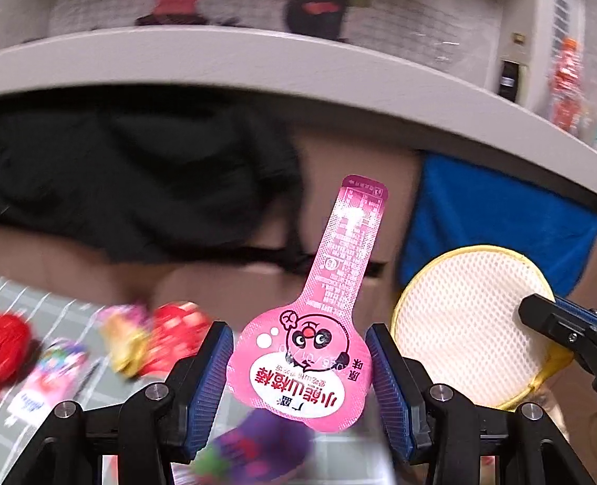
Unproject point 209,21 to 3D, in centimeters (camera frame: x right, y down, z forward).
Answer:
(-23.4, -58.2, 68.3)

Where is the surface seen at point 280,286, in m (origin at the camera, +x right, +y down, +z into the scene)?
(-0.020, 0.050, 0.361)

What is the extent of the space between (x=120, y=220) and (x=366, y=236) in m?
0.271

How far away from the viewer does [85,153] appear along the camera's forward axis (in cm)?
26.3

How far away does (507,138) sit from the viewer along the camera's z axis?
27.1cm

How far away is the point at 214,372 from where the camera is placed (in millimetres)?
93

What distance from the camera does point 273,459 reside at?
0.706ft

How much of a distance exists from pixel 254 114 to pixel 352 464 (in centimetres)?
33.4

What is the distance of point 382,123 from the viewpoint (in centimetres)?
28.7

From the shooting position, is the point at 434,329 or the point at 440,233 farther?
the point at 440,233

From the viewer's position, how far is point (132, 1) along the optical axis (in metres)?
0.627

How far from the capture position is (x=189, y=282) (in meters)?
0.356

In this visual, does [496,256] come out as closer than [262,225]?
Yes

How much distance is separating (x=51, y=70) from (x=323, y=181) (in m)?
0.311

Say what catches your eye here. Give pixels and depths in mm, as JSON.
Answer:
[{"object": "red cup", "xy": [176, 336], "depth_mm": 286}, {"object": "pink snack wrapper", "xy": [315, 341], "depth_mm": 109}]

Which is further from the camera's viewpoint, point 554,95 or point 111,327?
point 554,95

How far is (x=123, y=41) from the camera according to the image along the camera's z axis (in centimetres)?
21.8

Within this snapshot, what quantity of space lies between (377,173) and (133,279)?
30.2cm
